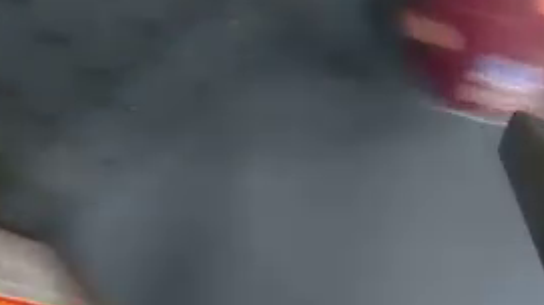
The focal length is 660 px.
Depth to point (392, 223), please. Answer in inches. -> 10.0in
What's the camera depth reading for point (97, 203), in inches? -> 10.9in
camera to point (189, 105) distance pls
Answer in inches. -> 11.1in
Tell me the distance from the camera to point (314, 85). Answer in inches. -> 10.8in
Point (229, 163) and point (97, 203): distance, in inches? -> 2.4in
Estimate depth: point (340, 185). Answer in inches. -> 10.3in
Find the depth of point (229, 163). Answer in inches. -> 10.7in
Measure how far point (314, 85) and point (340, 45) are from each other. Answer in inches. -> 0.8in
